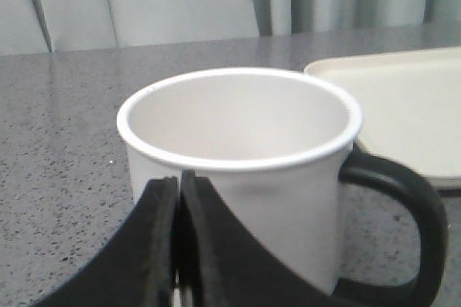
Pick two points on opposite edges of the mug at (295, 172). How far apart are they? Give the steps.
Real size ~ 12.7 cm
Endpoints: (134, 93), (446, 246)
Apparent size = sqrt((446 - 134)**2 + (246 - 93)**2) = 347 px
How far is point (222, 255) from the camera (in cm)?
7.9
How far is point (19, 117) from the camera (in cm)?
42.2
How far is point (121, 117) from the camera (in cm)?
18.4
